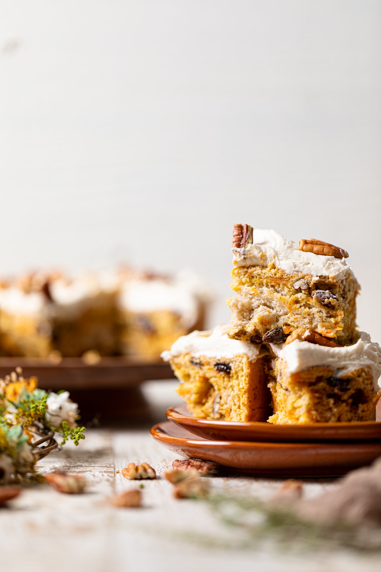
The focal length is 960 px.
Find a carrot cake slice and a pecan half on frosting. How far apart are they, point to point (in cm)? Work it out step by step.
Carrot cake slice: pixel (290, 288), depth ~ 49.9 cm
Pecan half on frosting: pixel (321, 248), depth ~ 49.9 cm
Gap in the image plane ~ 2.7 cm
Depth gap = 49.9 - 49.9 = 0.0 cm
Total distance = sqrt(gap in the image plane**2 + depth gap**2) = sqrt(2.7**2 + 0.0**2) = 2.7 cm
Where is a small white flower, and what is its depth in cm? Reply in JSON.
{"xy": [61, 409], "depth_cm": 52.7}
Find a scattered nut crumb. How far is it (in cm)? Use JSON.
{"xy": [188, 483], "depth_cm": 44.0}
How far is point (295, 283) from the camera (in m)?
0.496
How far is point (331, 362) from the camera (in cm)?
46.0
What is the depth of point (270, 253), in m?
0.503
